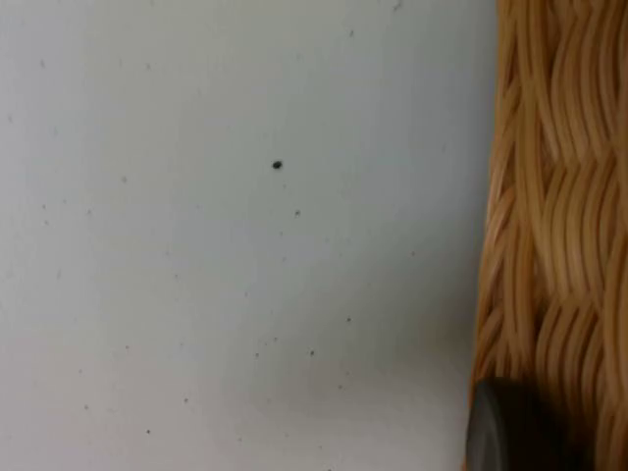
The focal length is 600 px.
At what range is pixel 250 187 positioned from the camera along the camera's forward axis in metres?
0.138

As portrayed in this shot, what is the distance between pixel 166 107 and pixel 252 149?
21mm

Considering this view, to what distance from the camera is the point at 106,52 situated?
12.8cm

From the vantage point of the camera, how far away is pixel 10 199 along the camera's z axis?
0.125 metres

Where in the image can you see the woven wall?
(549, 196)

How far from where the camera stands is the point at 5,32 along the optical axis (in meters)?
0.124

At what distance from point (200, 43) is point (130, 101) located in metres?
0.019

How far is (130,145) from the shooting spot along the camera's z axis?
0.131 meters

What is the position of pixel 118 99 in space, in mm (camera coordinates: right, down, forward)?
(-42, -31, 129)

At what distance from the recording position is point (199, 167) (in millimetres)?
135

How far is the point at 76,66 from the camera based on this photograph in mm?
127

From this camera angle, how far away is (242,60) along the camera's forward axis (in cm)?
13.3

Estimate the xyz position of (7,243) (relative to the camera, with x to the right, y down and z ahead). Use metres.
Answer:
(-0.064, -0.001, 0.126)

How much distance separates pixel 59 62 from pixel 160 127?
24mm
